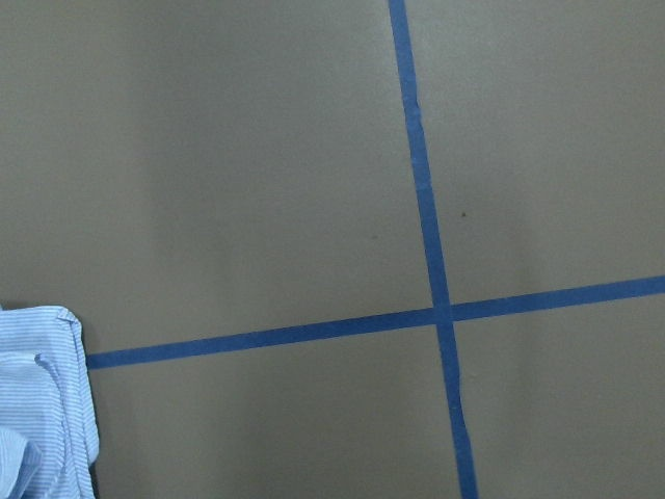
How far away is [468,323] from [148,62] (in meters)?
0.268

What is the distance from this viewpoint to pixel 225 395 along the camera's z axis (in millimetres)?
300

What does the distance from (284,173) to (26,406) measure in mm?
220

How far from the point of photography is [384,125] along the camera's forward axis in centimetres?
30.1

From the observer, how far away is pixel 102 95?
1.063 ft

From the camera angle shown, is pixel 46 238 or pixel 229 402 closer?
pixel 229 402

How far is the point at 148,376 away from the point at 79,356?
0.047 metres

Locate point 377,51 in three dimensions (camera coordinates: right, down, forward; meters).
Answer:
(0.028, -0.124, 0.304)

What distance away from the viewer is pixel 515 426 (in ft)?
0.916

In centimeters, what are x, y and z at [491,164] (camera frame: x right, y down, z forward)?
(9.6, -5.0, 29.1)

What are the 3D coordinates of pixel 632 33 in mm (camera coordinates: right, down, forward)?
(179, -129, 287)

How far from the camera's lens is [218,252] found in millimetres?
307

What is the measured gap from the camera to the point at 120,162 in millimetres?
319

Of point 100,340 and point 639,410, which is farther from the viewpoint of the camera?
point 100,340

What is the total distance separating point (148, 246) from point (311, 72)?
0.507 feet

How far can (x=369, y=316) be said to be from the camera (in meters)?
0.293

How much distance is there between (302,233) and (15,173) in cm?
20.4

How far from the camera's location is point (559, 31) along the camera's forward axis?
0.959 ft

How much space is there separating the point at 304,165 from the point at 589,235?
17.6 cm

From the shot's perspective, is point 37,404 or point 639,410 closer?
point 639,410

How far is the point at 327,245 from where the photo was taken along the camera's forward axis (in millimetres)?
299
